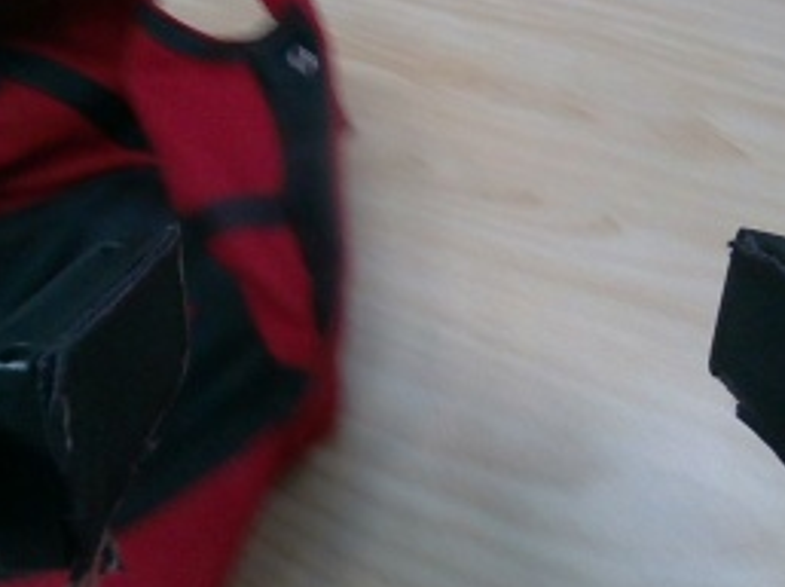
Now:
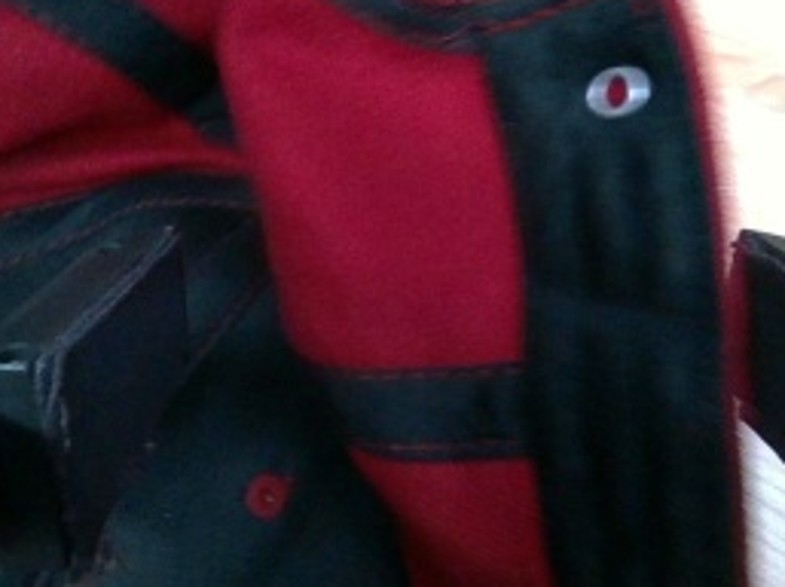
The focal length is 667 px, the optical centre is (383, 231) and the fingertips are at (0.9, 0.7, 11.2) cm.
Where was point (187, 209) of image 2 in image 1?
[129, 180]
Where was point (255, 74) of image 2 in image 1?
[145, 94]
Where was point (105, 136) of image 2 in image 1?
[77, 149]
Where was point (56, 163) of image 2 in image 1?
[54, 167]
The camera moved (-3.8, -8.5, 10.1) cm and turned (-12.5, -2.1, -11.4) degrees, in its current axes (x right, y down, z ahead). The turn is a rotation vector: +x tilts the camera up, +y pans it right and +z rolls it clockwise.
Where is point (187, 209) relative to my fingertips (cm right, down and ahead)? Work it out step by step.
Same point in image 1: (129, 180)
Lens distortion: small
Corrected for the turn = (129, 180) rotated by (12.5, 2.1, 11.4) degrees = (175, -18)
Shift in y = -18 − 209 = -227 px
Pixels from centre = -18 − 231 = -249 px
Depth = (focal length × move down − pixels from centre × move ahead) ÷ shift = (667 × (-8.5) − (-249) × 10.1) ÷ (-227) = (-5669.5 − (-2514.9)) ÷ (-227) = -3154.6 ÷ (-227) = 13.9 cm
Right of the camera = (x − centre x) × depth ÷ focal length = (187 − 383) × 13.9 ÷ 667 = -4.1 cm
Down from the camera = (y − centre y) × depth ÷ focal length = (209 − 231) × 13.9 ÷ 667 = -0.5 cm
Offset = (right, down, depth) − fingertips = (-4.1, -0.5, 13.9) − (0.9, 0.7, 11.2) = (-5.0, -1.2, 2.7) cm
Would the fingertips close on that exact spot? no
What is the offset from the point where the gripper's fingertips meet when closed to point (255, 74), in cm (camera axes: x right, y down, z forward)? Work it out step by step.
Same point in image 1: (145, 94)
Lens distortion: small
Corrected for the turn = (145, 94) rotated by (12.5, 2.1, 11.4) degrees = (203, -110)
Shift in y = -110 − 74 = -184 px
Pixels from centre = -110 − 231 = -341 px
Depth = (focal length × move down − pixels from centre × move ahead) ÷ shift = (667 × (-8.5) − (-341) × 10.1) ÷ (-184) = (-5669.5 − (-3444.1)) ÷ (-184) = -2225.4 ÷ (-184) = 12.1 cm
Right of the camera = (x − centre x) × depth ÷ focal length = (255 − 383) × 12.1 ÷ 667 = -2.3 cm
Down from the camera = (y − centre y) × depth ÷ focal length = (74 − 231) × 12.1 ÷ 667 = -2.8 cm
Offset = (right, down, depth) − fingertips = (-2.3, -2.8, 12.1) − (0.9, 0.7, 11.2) = (-3.2, -3.5, 0.9) cm
Would the fingertips close on that exact spot? no
